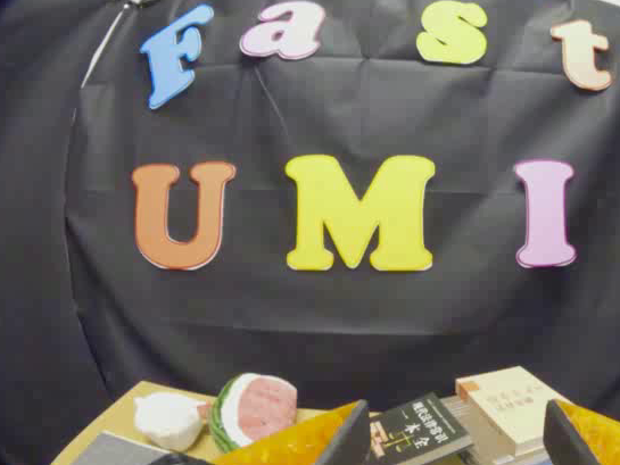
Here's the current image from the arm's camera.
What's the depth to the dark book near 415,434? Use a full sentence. Looking through the camera, the dark book near 415,434 is about 20.7 inches away.
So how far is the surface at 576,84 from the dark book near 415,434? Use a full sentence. Measured point to point, the surface at 576,84 and the dark book near 415,434 are 42.0 inches apart.
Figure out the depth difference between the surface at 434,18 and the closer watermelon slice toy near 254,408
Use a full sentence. The front-to-back separation from the watermelon slice toy near 254,408 back to the surface at 434,18 is 8.9 inches.
